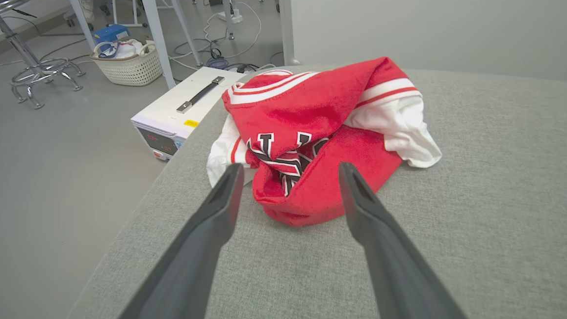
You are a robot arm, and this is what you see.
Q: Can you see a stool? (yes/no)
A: yes
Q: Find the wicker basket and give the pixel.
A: (127, 61)
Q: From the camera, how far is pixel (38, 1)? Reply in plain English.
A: Estimated at 76.0 inches.
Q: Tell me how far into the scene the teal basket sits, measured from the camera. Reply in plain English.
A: This image doesn't seem to have a teal basket in it.
